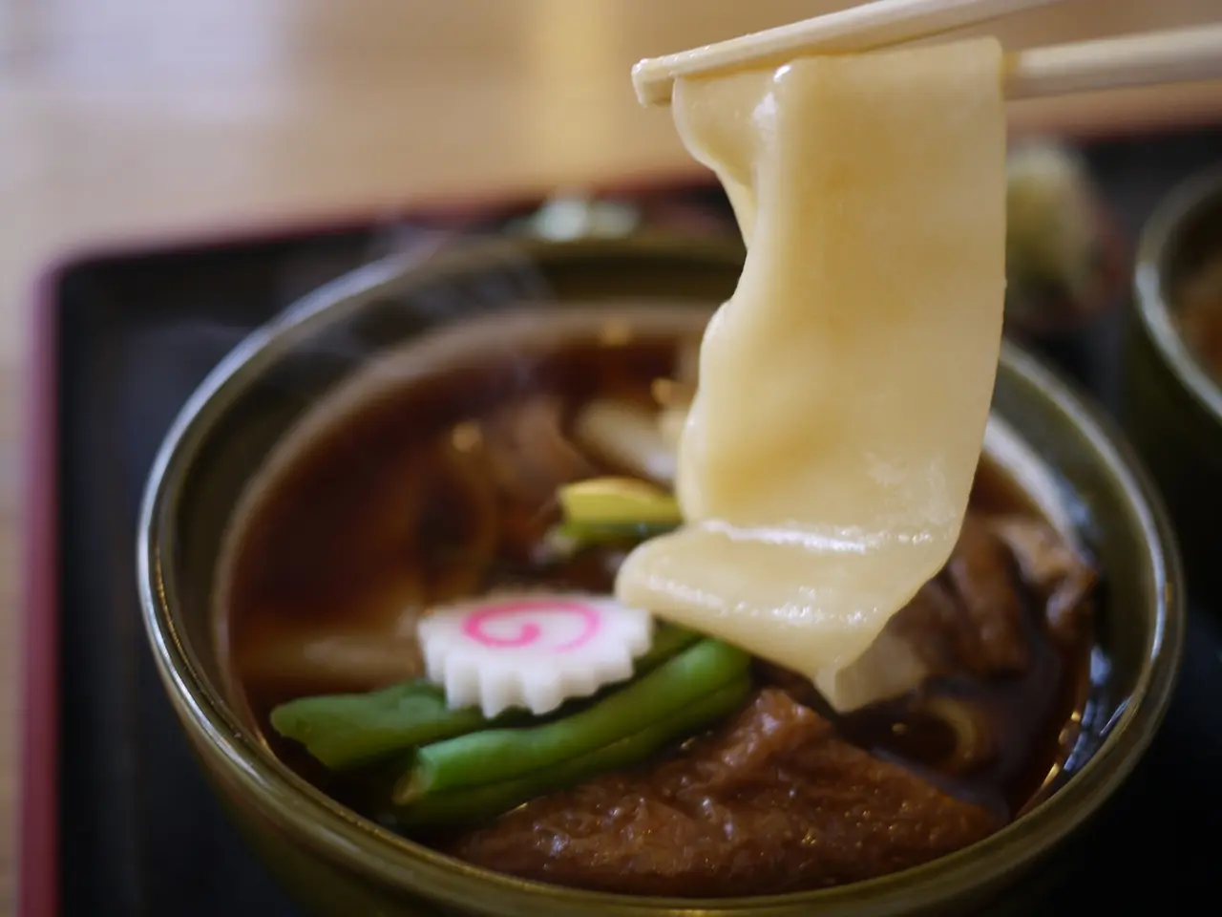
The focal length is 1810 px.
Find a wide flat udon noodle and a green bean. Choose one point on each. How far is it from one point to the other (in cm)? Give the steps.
Wide flat udon noodle: pixel (836, 352), depth ≈ 27.6 cm
Green bean: pixel (414, 713), depth ≈ 27.0 cm
Offset in the image plane ≈ 8.4 cm
Depth offset = 27.6 − 27.0 = 0.6 cm
Total distance = √(offset in the image plane² + depth offset²) = √(8.4² + 0.6²) = 8.4 cm
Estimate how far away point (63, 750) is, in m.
0.299
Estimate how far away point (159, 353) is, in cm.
38.0
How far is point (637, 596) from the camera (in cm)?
28.8
